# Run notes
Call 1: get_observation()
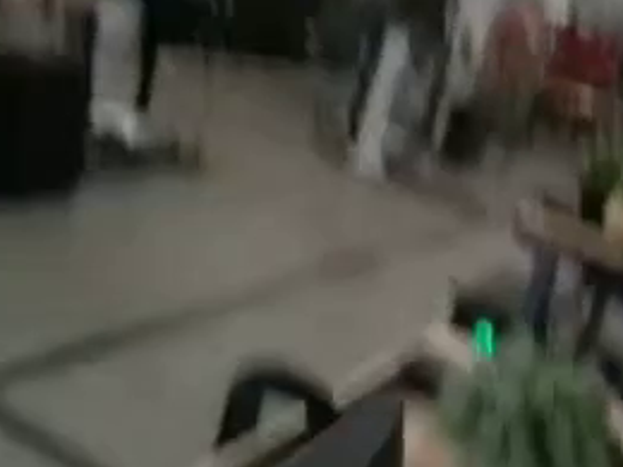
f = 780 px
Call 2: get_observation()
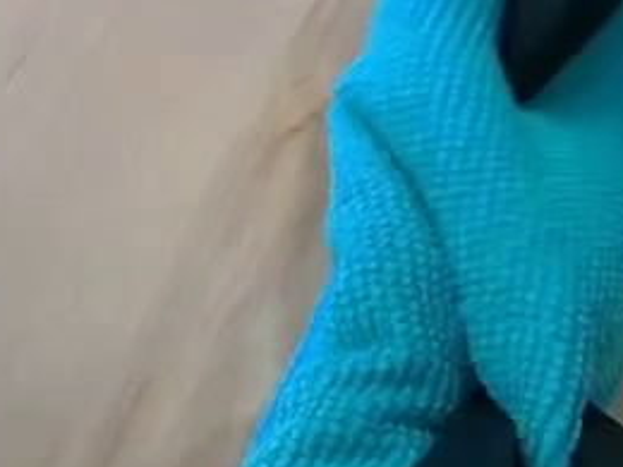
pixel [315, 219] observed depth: 0.12 meters
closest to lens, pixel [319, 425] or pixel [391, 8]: pixel [319, 425]
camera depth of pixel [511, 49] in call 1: 4.33 meters
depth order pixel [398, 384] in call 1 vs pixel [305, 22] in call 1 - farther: pixel [305, 22] in call 1
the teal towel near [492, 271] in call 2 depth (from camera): 0.11 meters
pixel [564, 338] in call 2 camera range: 0.10 meters
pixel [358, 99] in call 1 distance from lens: 4.76 meters
